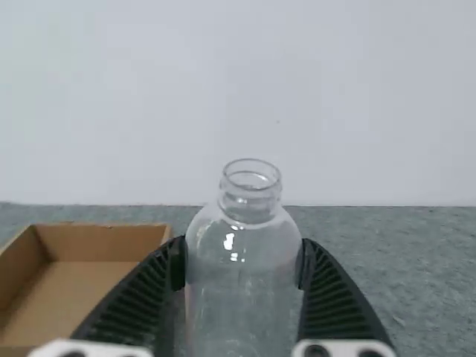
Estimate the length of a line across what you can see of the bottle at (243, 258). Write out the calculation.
Real size ~ 3.9 cm
Edge pixels: (187, 258), (297, 258)
Size in pixels = 297 - 187 = 110 px
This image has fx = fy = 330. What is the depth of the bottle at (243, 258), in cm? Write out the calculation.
Distance = focal length * real size / size in pixels = 330 * 3.9 / 110 = 11.7 cm
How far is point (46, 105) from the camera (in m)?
0.461
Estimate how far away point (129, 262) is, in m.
0.389
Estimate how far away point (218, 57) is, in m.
0.446
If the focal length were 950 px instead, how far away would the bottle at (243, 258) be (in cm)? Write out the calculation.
Distance = focal length * real size / size in pixels = 950 * 3.9 / 110 = 33.7 cm
